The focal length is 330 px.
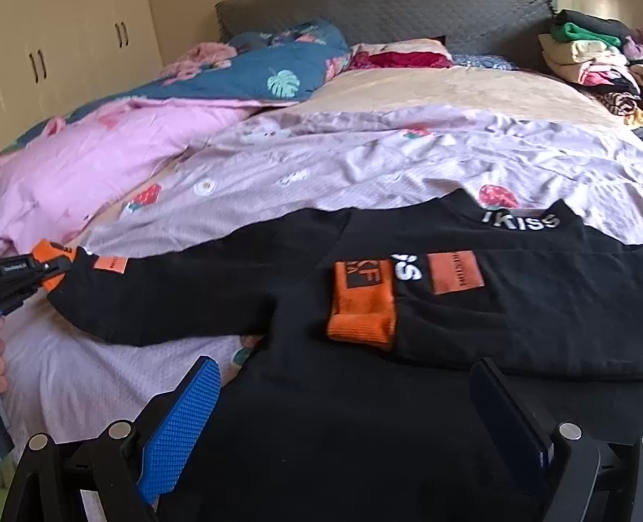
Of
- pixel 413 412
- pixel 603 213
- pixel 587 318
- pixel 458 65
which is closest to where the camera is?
pixel 413 412

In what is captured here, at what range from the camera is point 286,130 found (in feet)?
1.949

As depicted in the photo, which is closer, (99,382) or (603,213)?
(99,382)

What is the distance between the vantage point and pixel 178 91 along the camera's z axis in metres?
0.749

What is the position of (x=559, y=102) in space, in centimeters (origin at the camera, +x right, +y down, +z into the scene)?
(77.5, -54.0, 78.7)

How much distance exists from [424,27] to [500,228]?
1.802 m

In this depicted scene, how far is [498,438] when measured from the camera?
77mm

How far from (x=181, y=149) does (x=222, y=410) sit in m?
0.724

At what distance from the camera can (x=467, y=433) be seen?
160 millimetres

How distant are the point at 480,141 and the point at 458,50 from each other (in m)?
1.472

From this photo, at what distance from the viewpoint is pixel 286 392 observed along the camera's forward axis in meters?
0.207

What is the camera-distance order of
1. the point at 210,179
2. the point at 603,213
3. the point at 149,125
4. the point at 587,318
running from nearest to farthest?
the point at 587,318, the point at 603,213, the point at 210,179, the point at 149,125

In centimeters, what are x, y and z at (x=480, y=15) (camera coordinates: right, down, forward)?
(86.6, -141.6, 131.8)

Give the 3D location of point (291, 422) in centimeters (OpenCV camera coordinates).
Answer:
(-2.0, 10.0, 18.7)

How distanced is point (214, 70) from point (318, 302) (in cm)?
88.8

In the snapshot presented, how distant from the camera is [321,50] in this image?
1067 millimetres

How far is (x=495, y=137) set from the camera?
51.6 cm

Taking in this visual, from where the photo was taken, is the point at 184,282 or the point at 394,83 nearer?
the point at 184,282

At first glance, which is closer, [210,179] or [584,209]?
[584,209]

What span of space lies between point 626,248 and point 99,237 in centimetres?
73.0

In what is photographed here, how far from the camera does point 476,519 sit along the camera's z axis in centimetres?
11.9

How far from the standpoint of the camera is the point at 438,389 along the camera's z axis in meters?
0.194

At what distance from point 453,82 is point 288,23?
4.088 feet
